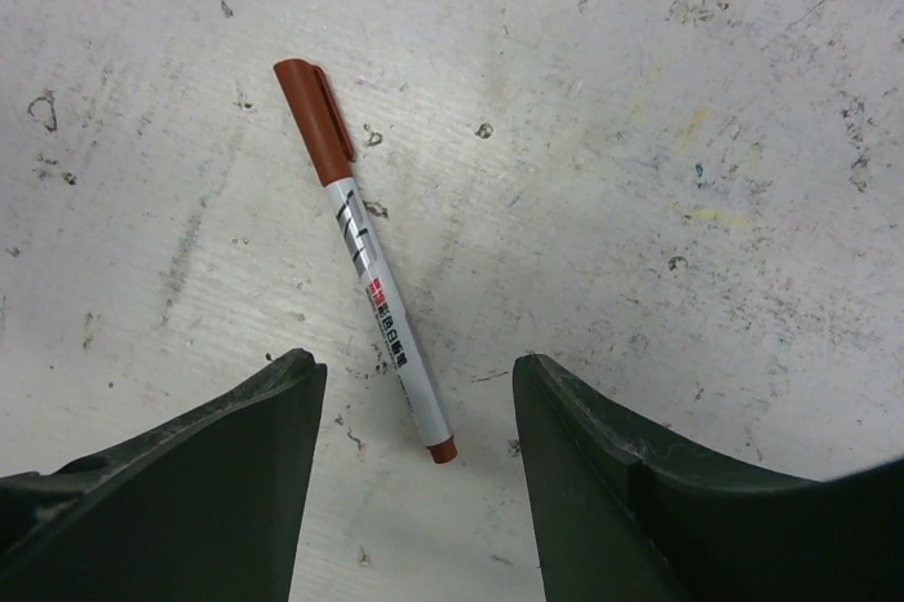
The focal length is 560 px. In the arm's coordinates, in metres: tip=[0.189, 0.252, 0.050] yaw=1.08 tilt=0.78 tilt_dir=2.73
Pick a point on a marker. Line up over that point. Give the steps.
Marker: pixel (304, 82)
Where the gripper would land: (428, 332)
Error right in the picture ≈ -0.040 m
Error up in the picture ≈ 0.083 m
Picture right, in the arm's axes = (cos(yaw), sin(yaw)) = (cos(1.08), sin(1.08)) = (0.471, 0.882)
Picture up, in the arm's axes = (-sin(yaw), cos(yaw)) = (-0.882, 0.471)
Move = error right × picture right + error up × picture up = -0.040 × (0.471, 0.882) + 0.083 × (-0.882, 0.471) = (-0.092, 0.004) m
Goal = tip + move = (0.189, 0.252) + (-0.092, 0.004) = (0.097, 0.256) m
Distance to move = √((-0.092)² + 0.004²) = 0.092 m
Lined up before the move (within 0.02 m)? 0.092 ≥ 0.02, so no
